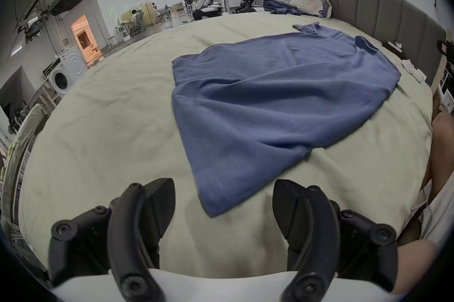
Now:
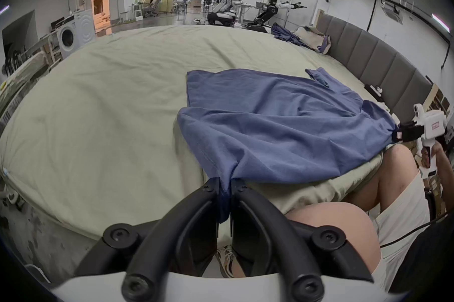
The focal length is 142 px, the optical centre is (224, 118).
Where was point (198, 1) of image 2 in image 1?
[179, 4]
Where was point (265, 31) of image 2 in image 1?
[255, 11]
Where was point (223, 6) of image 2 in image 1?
[204, 0]
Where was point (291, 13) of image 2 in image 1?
out of view
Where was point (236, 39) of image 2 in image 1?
[230, 25]
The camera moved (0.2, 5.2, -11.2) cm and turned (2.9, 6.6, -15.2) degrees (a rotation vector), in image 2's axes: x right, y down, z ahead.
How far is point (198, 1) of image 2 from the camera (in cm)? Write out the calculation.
Same point in image 1: (179, 4)
Lens distortion: too large to triangulate
Depth by eye ~ 503.1 cm
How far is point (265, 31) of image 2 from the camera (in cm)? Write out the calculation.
Same point in image 1: (255, 11)
Lens distortion: too large to triangulate
Depth by eye ~ 226.7 cm
